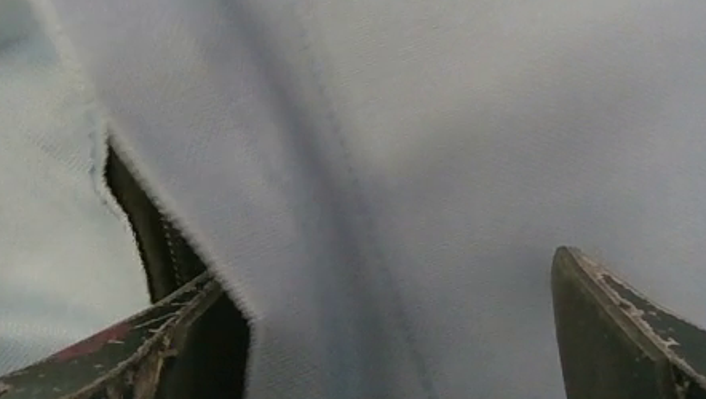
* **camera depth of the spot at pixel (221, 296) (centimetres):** 12.0
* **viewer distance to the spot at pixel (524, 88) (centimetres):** 15.3
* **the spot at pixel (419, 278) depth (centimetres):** 15.8
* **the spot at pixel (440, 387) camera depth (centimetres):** 15.7
